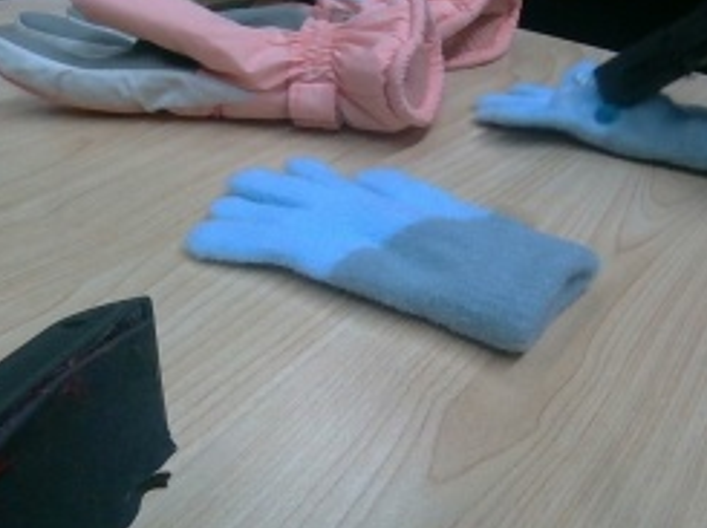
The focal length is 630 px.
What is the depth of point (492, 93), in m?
0.326
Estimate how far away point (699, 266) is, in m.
0.232
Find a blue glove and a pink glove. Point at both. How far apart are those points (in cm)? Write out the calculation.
Blue glove: at (370, 232), depth ~ 21.7 cm
Pink glove: at (341, 73), depth ~ 27.3 cm
Offset in the image plane ~ 7.7 cm
Depth offset = 27.3 - 21.7 = 5.6 cm
Total distance = sqrt(offset in the image plane**2 + depth offset**2) = sqrt(7.7**2 + 5.6**2) = 9.5 cm
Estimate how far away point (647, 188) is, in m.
0.279
